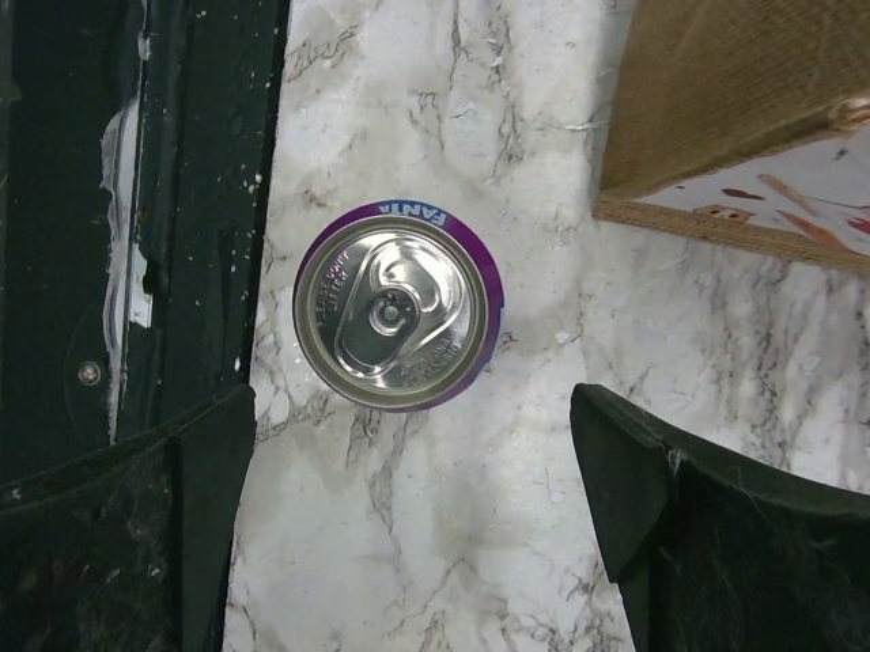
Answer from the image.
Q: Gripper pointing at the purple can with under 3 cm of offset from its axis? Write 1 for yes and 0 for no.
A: 1
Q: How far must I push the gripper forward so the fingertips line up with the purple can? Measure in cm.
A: 2.1 cm
